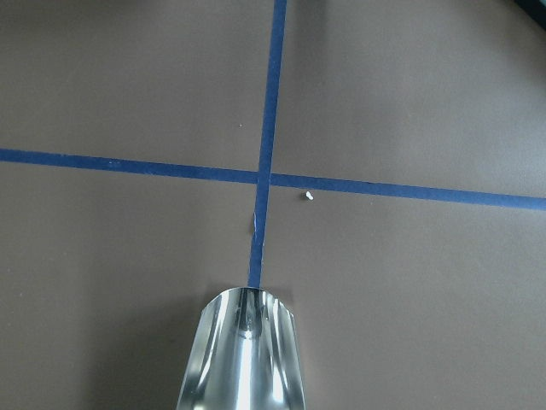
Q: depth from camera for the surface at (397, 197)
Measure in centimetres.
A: 32.5 centimetres
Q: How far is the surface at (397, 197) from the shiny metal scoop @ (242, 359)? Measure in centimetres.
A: 17.7 centimetres
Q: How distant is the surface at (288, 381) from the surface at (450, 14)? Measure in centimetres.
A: 32.2 centimetres
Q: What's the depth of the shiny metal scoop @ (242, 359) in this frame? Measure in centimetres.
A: 30.0 centimetres
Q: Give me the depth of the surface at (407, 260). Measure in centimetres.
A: 32.6 centimetres
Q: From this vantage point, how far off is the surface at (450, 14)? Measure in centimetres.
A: 32.4 centimetres
